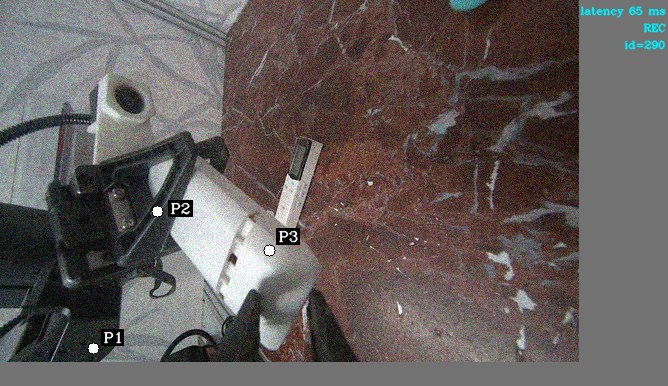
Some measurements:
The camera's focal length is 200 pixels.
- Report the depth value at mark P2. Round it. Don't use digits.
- twelve centimetres
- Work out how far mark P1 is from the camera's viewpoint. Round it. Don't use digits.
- nineteen centimetres
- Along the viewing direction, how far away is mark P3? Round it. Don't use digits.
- nine centimetres
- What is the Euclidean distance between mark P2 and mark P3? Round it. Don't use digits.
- seven centimetres
